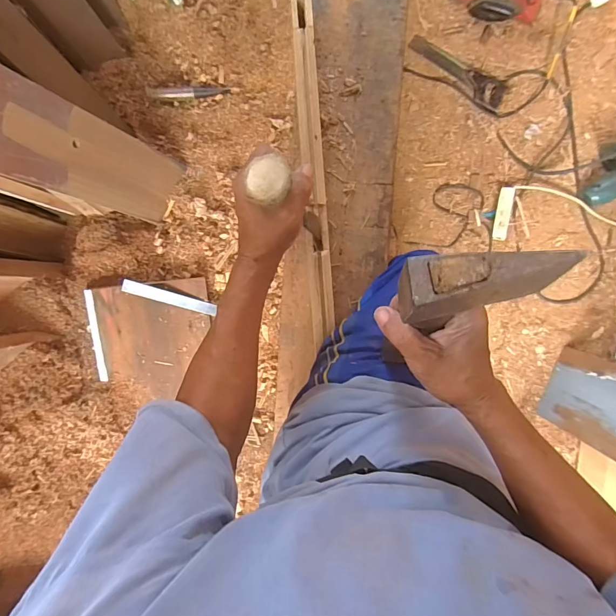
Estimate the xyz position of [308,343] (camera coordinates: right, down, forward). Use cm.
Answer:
(0.0, 6.1, 68.0)

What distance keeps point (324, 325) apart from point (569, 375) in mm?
1012

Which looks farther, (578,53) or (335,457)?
(578,53)

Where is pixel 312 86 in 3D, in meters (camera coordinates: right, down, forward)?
(0.007, -0.335, 0.588)

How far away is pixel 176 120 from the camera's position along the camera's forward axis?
101.3 cm

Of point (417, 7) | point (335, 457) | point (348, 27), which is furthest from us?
point (417, 7)

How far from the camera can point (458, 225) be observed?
1.287 metres

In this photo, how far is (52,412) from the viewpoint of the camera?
837 millimetres

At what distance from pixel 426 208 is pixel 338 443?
1019 millimetres

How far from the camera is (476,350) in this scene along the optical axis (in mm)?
350

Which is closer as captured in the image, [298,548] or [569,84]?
[298,548]

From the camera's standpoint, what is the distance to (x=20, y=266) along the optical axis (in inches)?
32.11

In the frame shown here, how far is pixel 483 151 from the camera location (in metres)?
1.254

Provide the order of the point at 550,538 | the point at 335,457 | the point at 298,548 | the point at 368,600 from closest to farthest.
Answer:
the point at 368,600, the point at 298,548, the point at 550,538, the point at 335,457

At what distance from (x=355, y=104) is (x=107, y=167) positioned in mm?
518

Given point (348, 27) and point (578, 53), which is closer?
point (348, 27)

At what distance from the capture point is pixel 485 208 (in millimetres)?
1265

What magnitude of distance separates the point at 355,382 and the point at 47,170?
2.169 ft

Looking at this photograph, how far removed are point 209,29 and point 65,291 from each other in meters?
0.774

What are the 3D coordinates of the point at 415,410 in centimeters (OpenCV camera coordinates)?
(13.7, 13.2, 51.4)

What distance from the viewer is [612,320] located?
1.296 m

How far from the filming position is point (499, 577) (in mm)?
265

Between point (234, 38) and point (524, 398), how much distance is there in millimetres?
1408
